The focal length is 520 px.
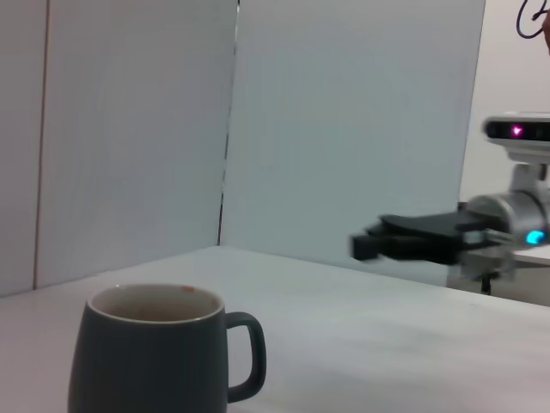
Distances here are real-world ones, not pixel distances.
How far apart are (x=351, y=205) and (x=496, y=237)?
424mm

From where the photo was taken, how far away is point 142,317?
1.109 ft

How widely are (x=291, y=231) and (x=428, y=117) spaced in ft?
0.92

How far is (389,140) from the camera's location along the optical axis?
0.80 meters

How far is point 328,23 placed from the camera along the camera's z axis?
82.3 centimetres

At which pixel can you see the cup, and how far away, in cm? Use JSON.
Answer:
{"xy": [147, 356], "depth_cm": 26.8}

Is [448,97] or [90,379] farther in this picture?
[448,97]

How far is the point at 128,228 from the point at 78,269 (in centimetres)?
9.3

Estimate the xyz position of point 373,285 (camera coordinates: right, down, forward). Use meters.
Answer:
(0.148, 0.108, 0.743)

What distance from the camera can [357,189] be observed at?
0.83 meters

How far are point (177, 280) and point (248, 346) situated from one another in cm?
22.9

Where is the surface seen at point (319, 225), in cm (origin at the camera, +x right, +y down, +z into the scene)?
(8.2, 2.8, 85.6)

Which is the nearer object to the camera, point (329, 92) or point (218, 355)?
point (218, 355)

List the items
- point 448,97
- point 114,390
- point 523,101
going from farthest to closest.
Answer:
point 523,101, point 448,97, point 114,390

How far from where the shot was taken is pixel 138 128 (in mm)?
696

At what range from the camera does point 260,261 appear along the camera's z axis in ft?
2.74

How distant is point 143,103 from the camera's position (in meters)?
0.70

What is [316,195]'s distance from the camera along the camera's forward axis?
852 mm
